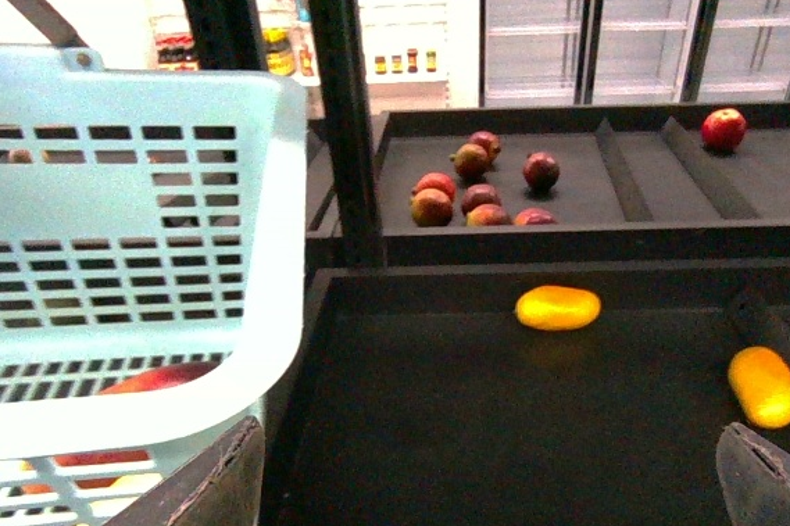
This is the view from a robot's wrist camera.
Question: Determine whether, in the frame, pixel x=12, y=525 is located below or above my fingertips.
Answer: below

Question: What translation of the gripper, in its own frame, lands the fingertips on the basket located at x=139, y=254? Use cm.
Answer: left 22.6 cm; down 8.8 cm; forward 28.3 cm

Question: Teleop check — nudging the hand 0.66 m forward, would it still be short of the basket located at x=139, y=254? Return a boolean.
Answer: false

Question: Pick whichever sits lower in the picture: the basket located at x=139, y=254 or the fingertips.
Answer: the fingertips

